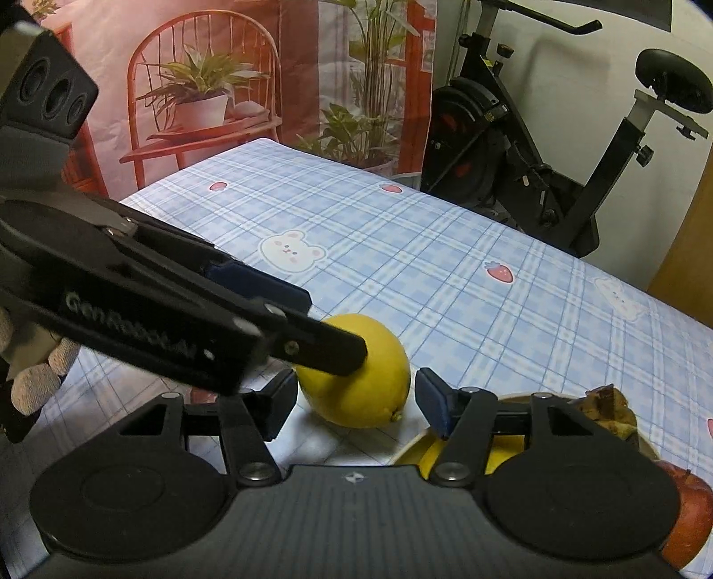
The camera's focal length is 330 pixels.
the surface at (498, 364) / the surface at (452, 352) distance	3.3 centimetres
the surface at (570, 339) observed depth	21.5 centimetres
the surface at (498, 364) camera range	20.1 centimetres
